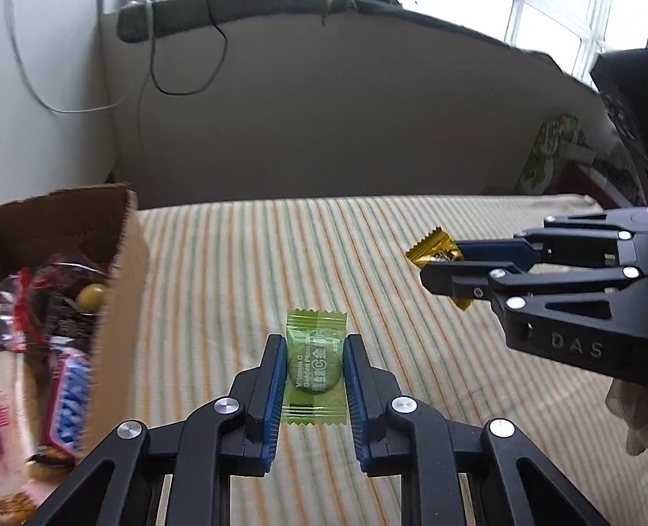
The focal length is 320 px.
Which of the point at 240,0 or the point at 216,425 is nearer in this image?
the point at 216,425

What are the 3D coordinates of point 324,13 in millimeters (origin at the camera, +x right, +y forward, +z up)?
(4, 465, 458)

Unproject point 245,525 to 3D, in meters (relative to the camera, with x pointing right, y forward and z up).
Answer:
(-0.037, 0.114, -0.127)

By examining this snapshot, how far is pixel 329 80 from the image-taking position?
56.7cm

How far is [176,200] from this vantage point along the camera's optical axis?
680 millimetres

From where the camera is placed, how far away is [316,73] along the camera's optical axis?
55.2cm

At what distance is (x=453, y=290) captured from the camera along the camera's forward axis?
0.15 metres

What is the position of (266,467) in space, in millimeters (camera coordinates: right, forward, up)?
(-14, 67, -51)

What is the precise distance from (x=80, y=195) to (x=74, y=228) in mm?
32

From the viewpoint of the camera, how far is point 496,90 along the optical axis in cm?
64.9

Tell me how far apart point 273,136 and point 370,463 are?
25.69 inches

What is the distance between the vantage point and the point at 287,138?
2.097 feet

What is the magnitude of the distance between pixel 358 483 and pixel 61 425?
0.482 feet

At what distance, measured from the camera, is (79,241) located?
204 mm

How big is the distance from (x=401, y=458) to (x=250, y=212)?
0.24 metres

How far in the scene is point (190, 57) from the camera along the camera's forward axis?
1.539 feet

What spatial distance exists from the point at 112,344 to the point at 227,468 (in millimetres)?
108

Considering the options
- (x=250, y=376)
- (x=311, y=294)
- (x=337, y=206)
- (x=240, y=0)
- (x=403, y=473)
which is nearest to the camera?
(x=403, y=473)

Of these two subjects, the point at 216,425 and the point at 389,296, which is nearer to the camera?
the point at 216,425

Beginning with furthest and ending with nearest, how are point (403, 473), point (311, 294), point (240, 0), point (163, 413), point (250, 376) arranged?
1. point (240, 0)
2. point (311, 294)
3. point (163, 413)
4. point (250, 376)
5. point (403, 473)

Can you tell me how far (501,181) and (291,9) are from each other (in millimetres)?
782

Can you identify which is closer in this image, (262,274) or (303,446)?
(303,446)

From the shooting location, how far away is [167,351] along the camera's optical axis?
0.17 meters
